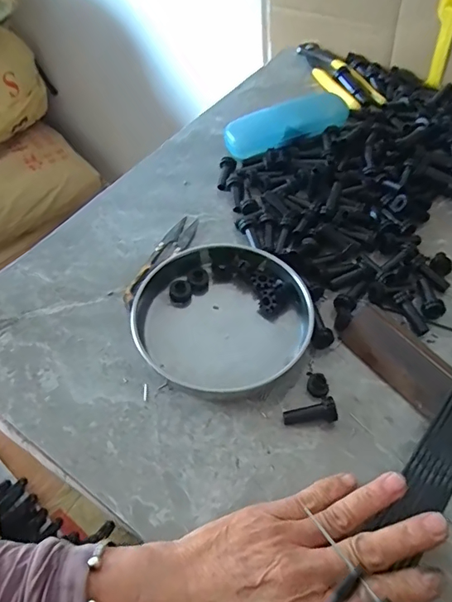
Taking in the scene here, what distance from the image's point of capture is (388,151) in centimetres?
50.7

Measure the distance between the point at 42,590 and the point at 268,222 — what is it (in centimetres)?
33.8

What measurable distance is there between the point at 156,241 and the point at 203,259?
0.060 metres

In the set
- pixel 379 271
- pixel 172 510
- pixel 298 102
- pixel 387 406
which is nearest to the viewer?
pixel 172 510

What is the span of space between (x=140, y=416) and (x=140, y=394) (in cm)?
1.7

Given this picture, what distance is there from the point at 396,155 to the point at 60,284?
374 millimetres

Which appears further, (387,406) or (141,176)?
(141,176)

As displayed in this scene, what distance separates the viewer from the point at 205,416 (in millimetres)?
346

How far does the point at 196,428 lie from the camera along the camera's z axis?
341 millimetres

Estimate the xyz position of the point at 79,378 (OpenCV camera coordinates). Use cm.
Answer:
(-11.7, 6.2, 37.1)

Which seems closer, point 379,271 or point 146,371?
point 146,371

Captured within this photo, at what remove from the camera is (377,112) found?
0.556m

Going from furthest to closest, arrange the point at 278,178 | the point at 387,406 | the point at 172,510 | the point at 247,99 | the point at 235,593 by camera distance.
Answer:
1. the point at 247,99
2. the point at 278,178
3. the point at 387,406
4. the point at 172,510
5. the point at 235,593

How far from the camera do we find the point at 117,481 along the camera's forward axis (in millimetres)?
319

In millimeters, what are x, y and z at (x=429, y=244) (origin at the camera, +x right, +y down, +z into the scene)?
(193, -54, 442)

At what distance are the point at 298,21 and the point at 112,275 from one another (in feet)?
1.660

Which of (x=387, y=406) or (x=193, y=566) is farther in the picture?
(x=387, y=406)

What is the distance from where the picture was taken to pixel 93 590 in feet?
0.803

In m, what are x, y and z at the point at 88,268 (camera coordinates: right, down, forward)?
(-0.130, -0.031, 0.440)

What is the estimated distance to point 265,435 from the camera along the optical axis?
0.339 meters

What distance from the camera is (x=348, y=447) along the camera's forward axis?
330mm

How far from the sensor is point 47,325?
400 mm

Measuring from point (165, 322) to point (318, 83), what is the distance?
0.418 metres
